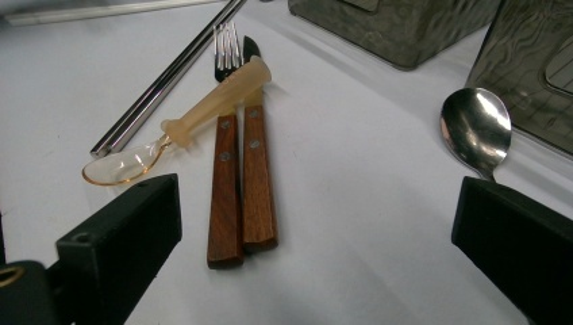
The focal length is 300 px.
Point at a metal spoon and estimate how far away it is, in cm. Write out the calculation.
Position in the image: (476, 127)
Edge pixels: (459, 161), (491, 93)
Size in pixels = √((491 - 459)² + (161 - 93)²) = 75 px
Physical size ≈ 4.3 cm
Depth = focal length · physical size / size in pixels = 300 · 4.3 / 75 = 17.2 cm
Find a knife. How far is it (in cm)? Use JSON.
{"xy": [260, 188], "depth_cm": 14.9}
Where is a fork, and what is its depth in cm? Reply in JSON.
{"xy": [226, 197], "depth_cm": 14.9}
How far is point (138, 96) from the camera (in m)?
0.227
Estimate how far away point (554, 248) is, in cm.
6.2
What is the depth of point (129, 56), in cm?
26.9
